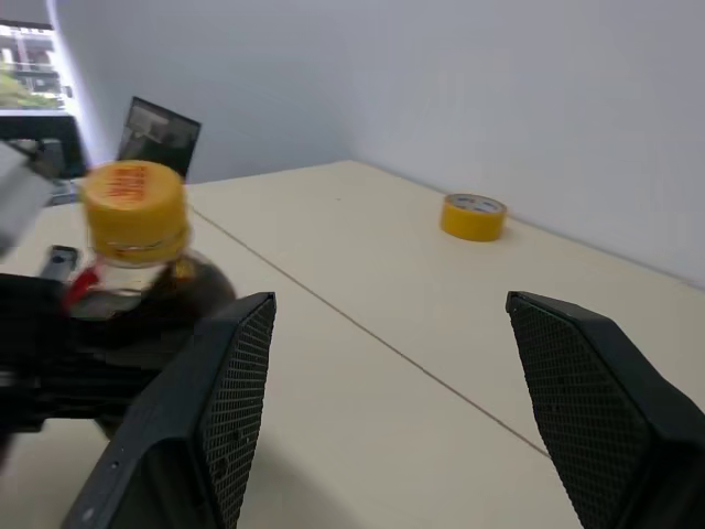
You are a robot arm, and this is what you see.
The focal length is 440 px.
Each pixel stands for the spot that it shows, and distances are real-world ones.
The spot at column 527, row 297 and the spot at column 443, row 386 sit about 24 cm from each other.
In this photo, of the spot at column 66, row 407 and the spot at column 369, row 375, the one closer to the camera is the spot at column 66, row 407.
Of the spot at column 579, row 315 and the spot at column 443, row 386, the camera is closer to the spot at column 579, row 315.
